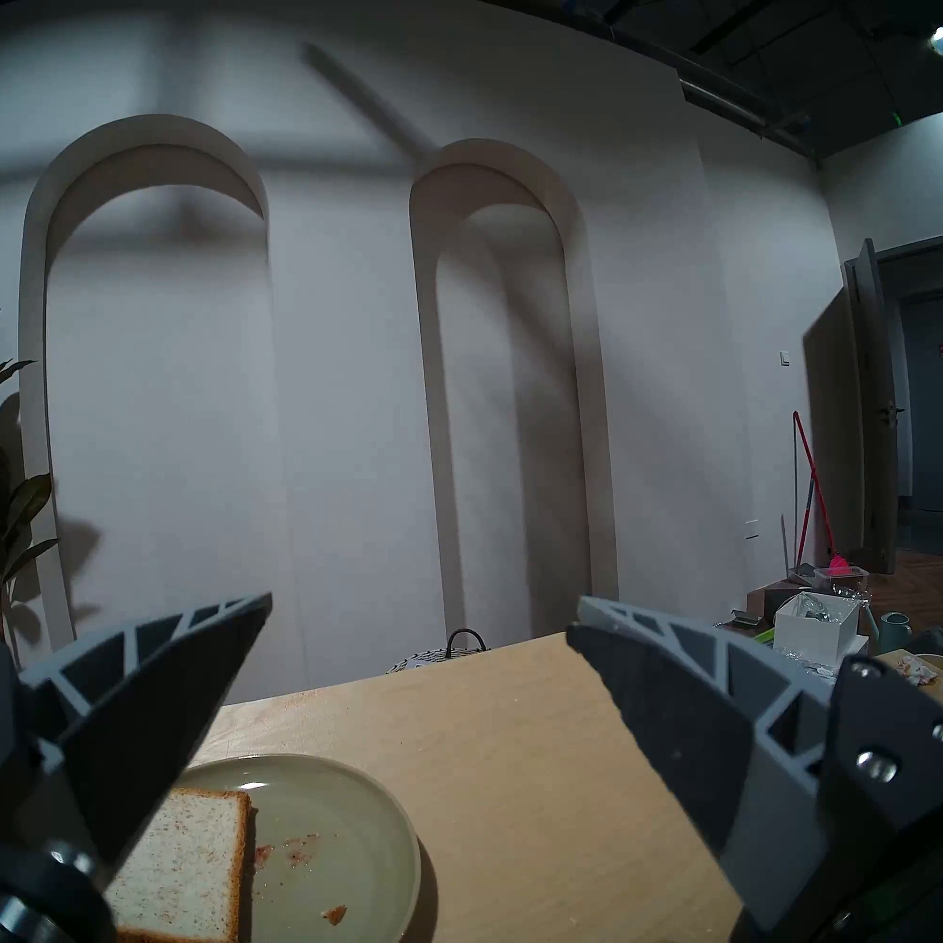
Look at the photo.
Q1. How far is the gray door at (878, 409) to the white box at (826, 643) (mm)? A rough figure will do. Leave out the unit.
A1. 2473

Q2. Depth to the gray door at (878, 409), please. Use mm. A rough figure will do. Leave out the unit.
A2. 2614

